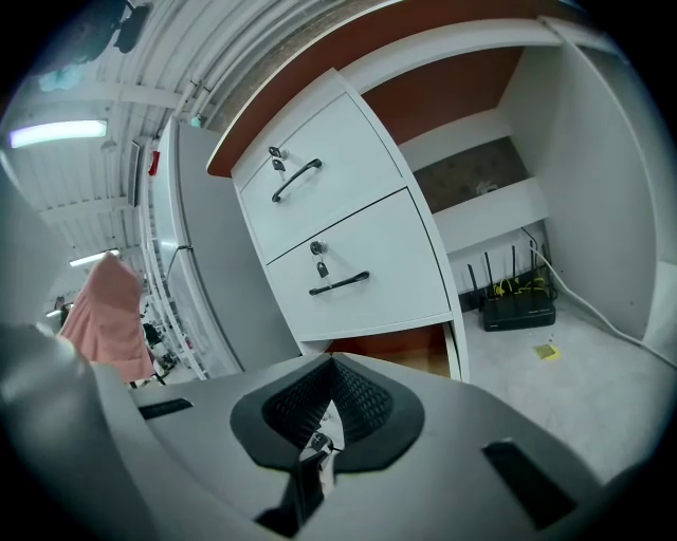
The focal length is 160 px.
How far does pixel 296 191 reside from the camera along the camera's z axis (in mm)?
241

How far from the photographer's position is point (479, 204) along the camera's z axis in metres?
0.402

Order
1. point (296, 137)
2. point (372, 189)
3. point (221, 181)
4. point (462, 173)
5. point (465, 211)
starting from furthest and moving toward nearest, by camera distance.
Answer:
1. point (221, 181)
2. point (462, 173)
3. point (465, 211)
4. point (296, 137)
5. point (372, 189)

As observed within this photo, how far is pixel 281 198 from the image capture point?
0.258 meters

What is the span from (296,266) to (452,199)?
663mm

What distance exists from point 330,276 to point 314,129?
237mm

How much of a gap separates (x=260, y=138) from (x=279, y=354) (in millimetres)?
775

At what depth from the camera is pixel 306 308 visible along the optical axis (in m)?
0.292

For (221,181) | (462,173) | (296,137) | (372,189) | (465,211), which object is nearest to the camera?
(372,189)

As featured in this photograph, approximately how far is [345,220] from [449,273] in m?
0.152

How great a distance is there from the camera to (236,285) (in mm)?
599

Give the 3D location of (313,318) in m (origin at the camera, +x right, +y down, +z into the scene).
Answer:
(-0.045, 0.086, 0.290)

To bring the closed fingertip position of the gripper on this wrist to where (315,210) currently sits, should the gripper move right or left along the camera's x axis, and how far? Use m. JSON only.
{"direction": "left", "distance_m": 0.026}

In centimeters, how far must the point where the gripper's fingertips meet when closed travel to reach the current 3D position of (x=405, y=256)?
14.6

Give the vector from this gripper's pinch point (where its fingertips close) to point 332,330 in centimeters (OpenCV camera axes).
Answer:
(-0.2, 5.0, 16.9)

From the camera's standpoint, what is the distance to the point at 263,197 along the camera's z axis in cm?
27.6

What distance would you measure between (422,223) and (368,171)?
0.314ft

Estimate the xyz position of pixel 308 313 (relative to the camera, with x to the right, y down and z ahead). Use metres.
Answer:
(-0.055, 0.077, 0.293)

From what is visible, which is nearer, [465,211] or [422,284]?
[422,284]

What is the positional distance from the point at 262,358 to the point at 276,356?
7.2 centimetres

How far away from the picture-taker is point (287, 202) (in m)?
0.254

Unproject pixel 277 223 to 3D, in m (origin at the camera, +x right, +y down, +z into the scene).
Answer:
(-0.109, -0.090, 0.275)

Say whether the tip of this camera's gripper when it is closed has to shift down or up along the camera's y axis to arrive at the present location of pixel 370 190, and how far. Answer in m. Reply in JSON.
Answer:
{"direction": "up", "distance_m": 0.159}

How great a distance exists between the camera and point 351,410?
0.077 metres

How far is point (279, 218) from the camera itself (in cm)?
27.0

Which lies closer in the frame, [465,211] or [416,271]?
[416,271]
